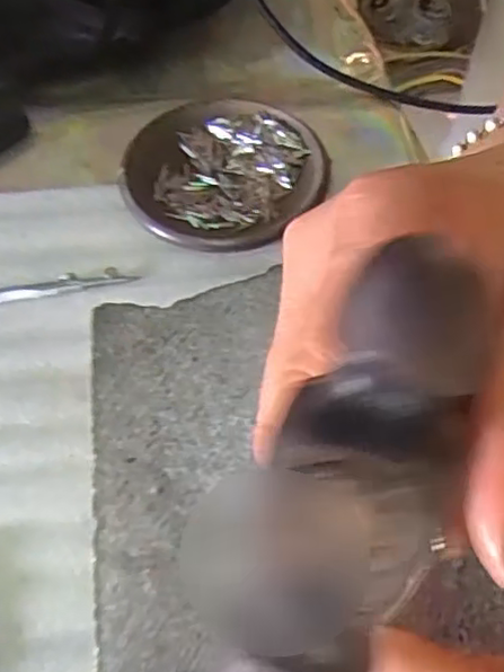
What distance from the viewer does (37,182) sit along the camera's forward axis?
1.488 ft

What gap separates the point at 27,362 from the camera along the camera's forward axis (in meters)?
0.376

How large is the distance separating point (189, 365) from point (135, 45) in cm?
27.5

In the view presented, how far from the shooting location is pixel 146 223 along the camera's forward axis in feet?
1.329

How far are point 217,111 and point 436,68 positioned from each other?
99.6cm

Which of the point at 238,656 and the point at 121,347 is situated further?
the point at 121,347

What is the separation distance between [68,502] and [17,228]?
0.542 ft

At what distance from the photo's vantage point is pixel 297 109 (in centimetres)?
47.6

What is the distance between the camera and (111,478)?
283mm

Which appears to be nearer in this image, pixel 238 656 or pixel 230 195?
pixel 238 656

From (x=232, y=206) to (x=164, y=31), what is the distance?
157mm

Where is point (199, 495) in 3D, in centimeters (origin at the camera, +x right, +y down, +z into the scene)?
(-1.9, 6.0, 27.6)

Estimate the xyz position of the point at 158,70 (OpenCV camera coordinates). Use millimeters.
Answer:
(-62, -178, 501)

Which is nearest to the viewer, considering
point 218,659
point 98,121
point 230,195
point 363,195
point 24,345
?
point 363,195

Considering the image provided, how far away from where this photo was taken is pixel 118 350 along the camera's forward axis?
312 millimetres

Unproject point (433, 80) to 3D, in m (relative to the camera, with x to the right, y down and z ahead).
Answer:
(0.313, -0.441, 1.242)

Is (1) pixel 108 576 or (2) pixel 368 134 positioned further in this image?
(2) pixel 368 134

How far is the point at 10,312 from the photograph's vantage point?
1.284 ft

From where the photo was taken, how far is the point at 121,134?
472mm

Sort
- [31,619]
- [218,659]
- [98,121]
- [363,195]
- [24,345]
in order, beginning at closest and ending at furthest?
[363,195] → [218,659] → [31,619] → [24,345] → [98,121]

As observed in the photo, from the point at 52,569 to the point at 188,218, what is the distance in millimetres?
195

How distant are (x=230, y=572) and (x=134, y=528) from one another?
39 mm

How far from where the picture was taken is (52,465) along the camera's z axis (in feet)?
1.137
